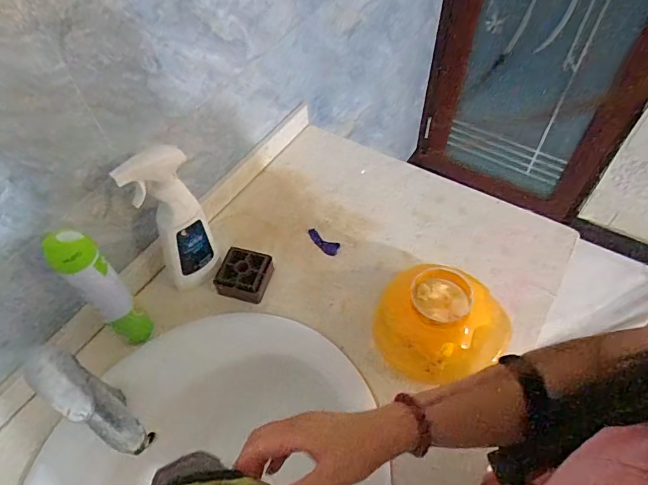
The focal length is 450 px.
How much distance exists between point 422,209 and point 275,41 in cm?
44.0

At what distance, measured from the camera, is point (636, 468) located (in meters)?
0.23

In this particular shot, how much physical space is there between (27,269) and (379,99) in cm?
124.6

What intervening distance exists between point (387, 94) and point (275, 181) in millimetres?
837

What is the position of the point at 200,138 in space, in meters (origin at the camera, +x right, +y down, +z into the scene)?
(-0.213, -0.180, 0.781)

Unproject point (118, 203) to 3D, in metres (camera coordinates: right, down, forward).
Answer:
(-0.309, -0.059, 0.682)

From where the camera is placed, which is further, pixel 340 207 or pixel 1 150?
pixel 340 207

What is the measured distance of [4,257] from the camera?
55.6 cm

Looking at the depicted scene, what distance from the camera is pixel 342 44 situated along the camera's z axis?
3.722 ft

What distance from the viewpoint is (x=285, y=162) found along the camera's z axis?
983 millimetres

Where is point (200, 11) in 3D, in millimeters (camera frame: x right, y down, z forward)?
(-184, -345, 674)

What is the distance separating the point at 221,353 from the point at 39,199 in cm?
32.0

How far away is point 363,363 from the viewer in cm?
66.9

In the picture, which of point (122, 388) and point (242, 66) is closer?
point (122, 388)

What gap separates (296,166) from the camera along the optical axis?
971 mm

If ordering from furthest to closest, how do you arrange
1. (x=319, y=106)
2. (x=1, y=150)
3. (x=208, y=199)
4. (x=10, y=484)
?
(x=319, y=106)
(x=208, y=199)
(x=10, y=484)
(x=1, y=150)

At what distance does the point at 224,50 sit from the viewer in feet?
2.50

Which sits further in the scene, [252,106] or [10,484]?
[252,106]

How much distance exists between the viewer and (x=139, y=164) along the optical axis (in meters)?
0.57

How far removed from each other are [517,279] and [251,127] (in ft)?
1.88

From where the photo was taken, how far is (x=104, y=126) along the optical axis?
603mm

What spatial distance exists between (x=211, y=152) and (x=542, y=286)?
61.7 centimetres

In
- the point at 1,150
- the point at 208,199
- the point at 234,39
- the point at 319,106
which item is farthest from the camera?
the point at 319,106
